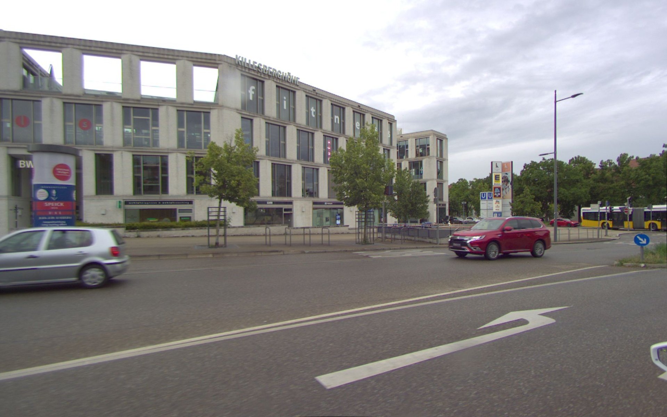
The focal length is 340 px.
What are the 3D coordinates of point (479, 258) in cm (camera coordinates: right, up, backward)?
(536, -172, -1281)

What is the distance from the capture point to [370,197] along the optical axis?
58.7ft

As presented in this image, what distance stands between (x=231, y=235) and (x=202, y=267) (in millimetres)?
10808

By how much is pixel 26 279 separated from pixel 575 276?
12746mm

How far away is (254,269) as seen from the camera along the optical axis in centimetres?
1033

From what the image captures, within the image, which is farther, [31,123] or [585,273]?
[31,123]

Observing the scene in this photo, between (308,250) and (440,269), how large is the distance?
715cm

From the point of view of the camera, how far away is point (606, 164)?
75763 millimetres

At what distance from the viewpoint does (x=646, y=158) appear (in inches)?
2542

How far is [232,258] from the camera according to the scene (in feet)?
44.0

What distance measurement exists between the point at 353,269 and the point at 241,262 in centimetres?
424

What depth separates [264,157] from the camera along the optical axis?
34.6 m

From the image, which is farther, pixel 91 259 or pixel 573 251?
pixel 573 251

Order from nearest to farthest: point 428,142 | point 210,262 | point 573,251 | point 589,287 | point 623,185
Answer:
point 589,287, point 210,262, point 573,251, point 428,142, point 623,185

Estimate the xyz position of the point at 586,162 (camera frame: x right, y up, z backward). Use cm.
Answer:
(5851, 1086, -7987)

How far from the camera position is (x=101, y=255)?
790cm

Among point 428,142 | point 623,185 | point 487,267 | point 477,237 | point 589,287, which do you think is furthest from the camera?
point 623,185

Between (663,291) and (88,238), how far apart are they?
12.2 metres

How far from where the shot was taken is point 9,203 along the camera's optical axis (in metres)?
27.1

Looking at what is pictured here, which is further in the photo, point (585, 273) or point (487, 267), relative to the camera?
point (487, 267)

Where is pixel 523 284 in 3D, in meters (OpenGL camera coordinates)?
(4.14, -1.55, -7.58)

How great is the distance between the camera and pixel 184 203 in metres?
30.2

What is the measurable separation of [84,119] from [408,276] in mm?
31248
